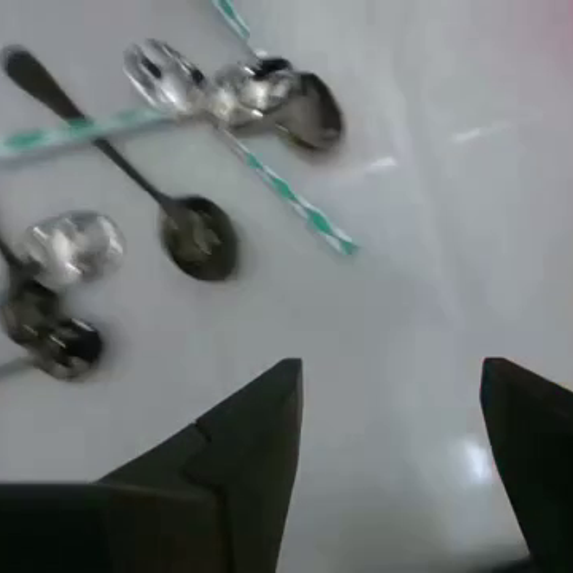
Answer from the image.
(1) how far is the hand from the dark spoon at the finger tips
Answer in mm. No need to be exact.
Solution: I'd put it at 218 mm.
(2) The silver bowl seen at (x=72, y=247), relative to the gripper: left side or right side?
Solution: Left!
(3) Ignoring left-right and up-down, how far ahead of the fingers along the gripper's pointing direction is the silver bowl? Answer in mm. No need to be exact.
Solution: Something like 210 mm.
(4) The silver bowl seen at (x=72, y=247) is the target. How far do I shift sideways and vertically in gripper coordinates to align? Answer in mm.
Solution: Go 177 mm left and 31 mm down.
